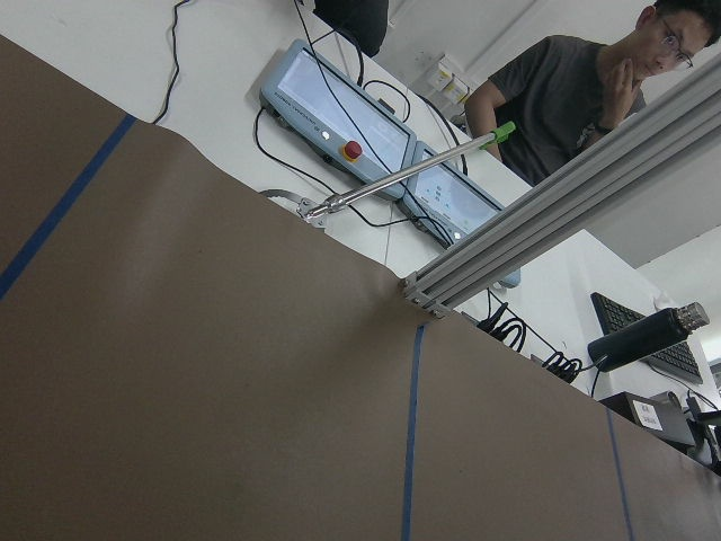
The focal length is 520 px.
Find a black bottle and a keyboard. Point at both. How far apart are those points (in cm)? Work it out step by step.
Black bottle: pixel (667, 327), depth ≈ 100.3 cm
Keyboard: pixel (674, 360), depth ≈ 133.1 cm
Difference in the image plane ≈ 24.0 cm
Depth difference = 133.1 - 100.3 = 32.8 cm
Distance = √(difference in the image plane² + depth difference²) = √(24.0² + 32.8²) = 40.6 cm
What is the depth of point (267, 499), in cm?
42.7
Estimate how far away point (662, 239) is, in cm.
225.6
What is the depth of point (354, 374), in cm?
55.0
